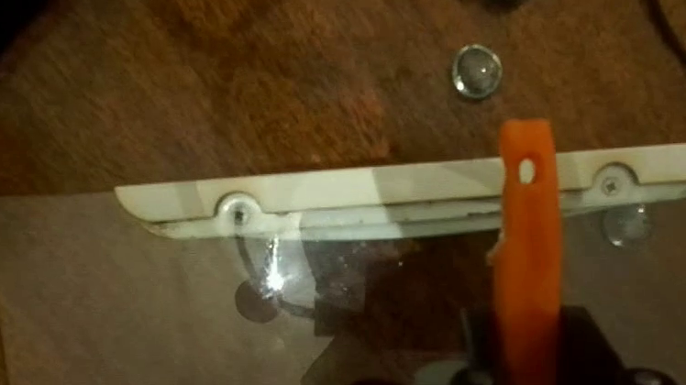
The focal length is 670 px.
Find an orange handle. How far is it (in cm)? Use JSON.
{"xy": [526, 261], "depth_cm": 15.1}
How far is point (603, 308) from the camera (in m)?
0.26
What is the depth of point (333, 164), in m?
0.25
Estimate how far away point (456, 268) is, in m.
0.25
